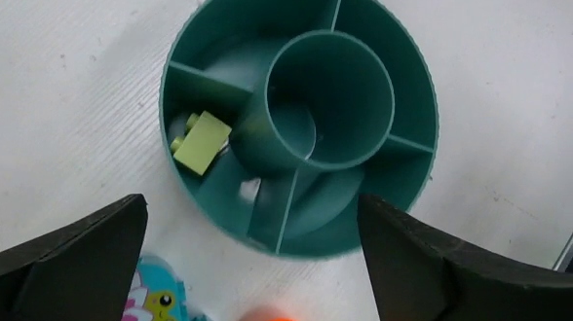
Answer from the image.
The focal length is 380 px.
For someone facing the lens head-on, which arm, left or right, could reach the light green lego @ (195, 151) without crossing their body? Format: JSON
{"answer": "right"}

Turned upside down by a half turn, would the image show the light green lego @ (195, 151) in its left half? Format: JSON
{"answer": "no"}

